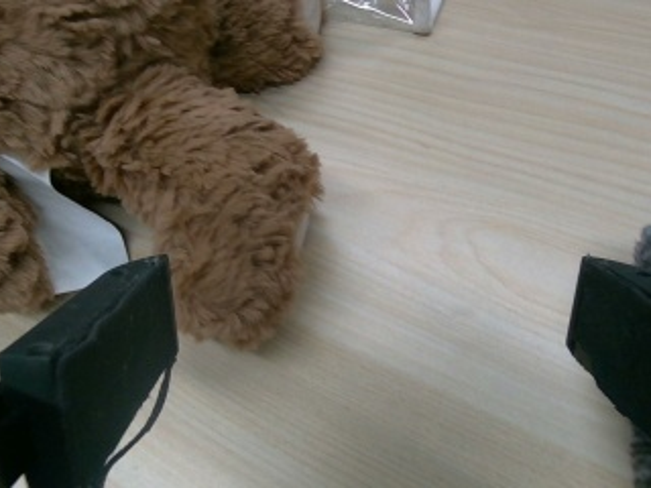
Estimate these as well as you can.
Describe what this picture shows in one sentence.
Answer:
A brown plush toy with a white tag lies on a light wood-grain surface, with two black gripper fingers at the sides, a bit of clear plastic at the top and something grey and fuzzy at the right edge.
Estimate, in the real 3D scene, the distance from the white tag near (70, 230) to the spot at pixel (629, 175).
Answer:
Around 25.5 cm.
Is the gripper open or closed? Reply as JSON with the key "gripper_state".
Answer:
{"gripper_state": "open"}
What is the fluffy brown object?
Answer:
It looks like a plush toy with shaggy brown fur.
